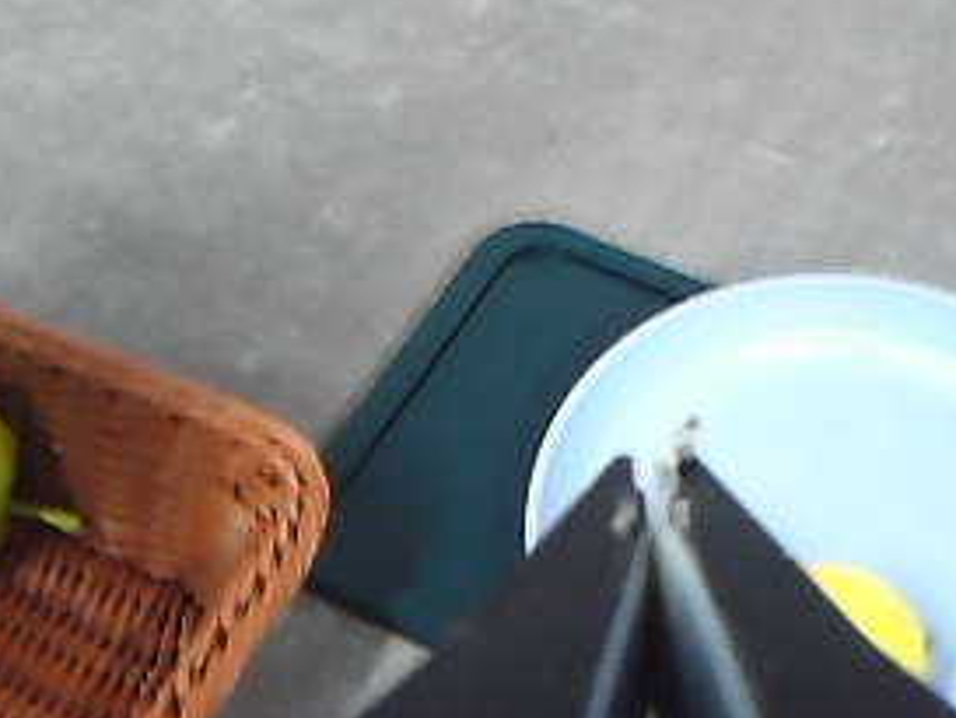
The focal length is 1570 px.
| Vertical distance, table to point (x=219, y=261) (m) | 0.000 |
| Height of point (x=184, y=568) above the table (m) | 0.018 |
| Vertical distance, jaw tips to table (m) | 0.321 |
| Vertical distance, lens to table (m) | 0.431 |
